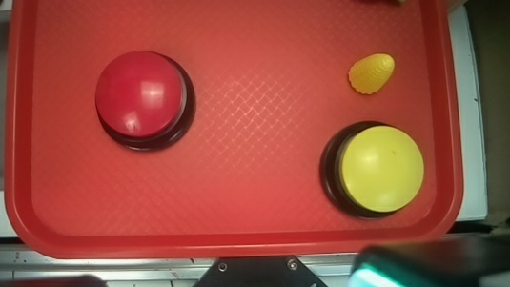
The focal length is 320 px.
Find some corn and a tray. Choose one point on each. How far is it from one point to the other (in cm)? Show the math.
Corn: pixel (371, 73), depth ≈ 25.7 cm
Tray: pixel (233, 223), depth ≈ 27.9 cm
Offset in the image plane ≈ 17.1 cm
Depth offset = 27.9 − 25.7 = 2.2 cm
Total distance = √(offset in the image plane² + depth offset²) = √(17.1² + 2.2²) = 17.2 cm
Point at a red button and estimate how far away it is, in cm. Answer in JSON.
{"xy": [142, 96], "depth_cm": 23.1}
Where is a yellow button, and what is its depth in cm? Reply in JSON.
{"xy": [381, 169], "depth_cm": 24.5}
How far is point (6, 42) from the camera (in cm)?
28.2
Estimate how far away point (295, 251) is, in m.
0.264
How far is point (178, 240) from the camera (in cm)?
27.0
